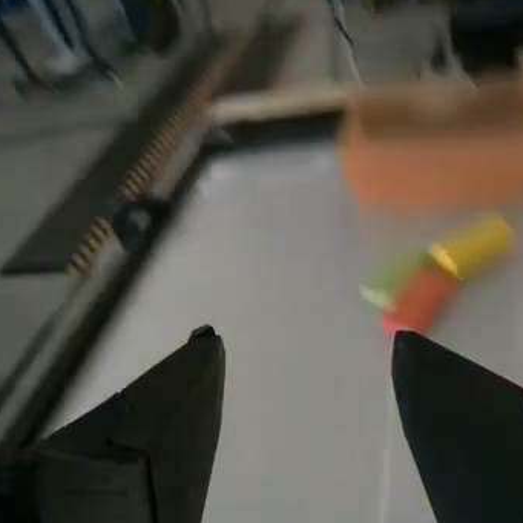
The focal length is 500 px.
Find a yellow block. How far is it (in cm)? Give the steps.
Pixel: (477, 246)
Edges: (465, 228), (484, 267)
Size in pixels = √((484 − 465)² + (267 − 228)²) = 43 px
Real size ≈ 3.5 cm
Depth = focal length × real size / size in pixels = 500 × 3.5 / 43 = 40.7 cm
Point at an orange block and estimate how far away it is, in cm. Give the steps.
Pixel: (433, 289)
Edges: (403, 294), (435, 318)
Size in pixels = √((435 − 403)² + (318 − 294)²) = 40 px
Real size ≈ 2.9 cm
Depth = focal length × real size / size in pixels = 500 × 2.9 / 40 = 36.2 cm
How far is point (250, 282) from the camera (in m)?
0.47
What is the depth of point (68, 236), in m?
2.26
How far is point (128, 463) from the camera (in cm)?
5.5
